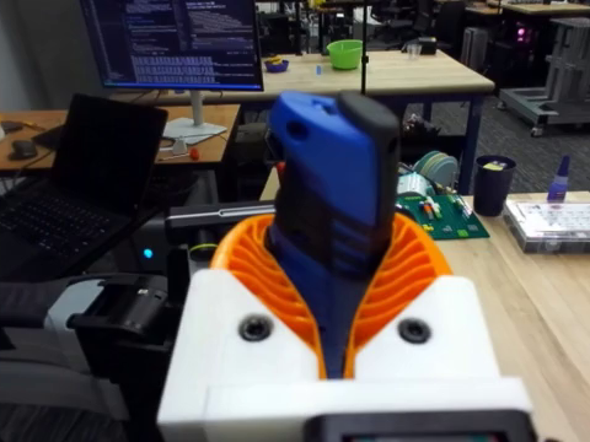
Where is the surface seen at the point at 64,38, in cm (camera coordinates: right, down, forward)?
(-123.8, -98.6, 248.1)

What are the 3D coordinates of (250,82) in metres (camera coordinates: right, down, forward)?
(-0.135, -0.421, 1.369)

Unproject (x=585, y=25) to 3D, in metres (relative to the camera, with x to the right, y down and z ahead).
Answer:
(2.317, -1.566, 3.428)

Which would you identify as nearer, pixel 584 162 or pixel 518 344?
pixel 518 344

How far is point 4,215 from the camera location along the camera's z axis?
94.1cm

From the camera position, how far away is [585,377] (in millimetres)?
531

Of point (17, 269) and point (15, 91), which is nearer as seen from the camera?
point (17, 269)

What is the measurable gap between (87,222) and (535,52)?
457.6 centimetres

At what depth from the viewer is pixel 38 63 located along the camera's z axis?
2.60 metres

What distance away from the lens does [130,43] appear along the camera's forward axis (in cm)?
143.6

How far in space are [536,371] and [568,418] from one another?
0.220ft

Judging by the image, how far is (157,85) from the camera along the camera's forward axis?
1.47 metres

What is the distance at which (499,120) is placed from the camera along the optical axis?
3919 millimetres

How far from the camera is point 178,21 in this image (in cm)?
136.0

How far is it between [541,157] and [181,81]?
2670 mm

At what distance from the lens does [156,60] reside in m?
1.43

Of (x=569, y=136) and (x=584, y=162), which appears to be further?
(x=569, y=136)

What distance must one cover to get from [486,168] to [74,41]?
2.42 m

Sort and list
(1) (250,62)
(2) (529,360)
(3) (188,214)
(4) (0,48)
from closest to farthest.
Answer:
1. (3) (188,214)
2. (2) (529,360)
3. (1) (250,62)
4. (4) (0,48)

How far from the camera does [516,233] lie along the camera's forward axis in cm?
80.9

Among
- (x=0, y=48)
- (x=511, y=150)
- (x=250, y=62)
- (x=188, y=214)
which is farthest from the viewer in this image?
(x=511, y=150)

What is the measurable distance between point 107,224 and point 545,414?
770 mm
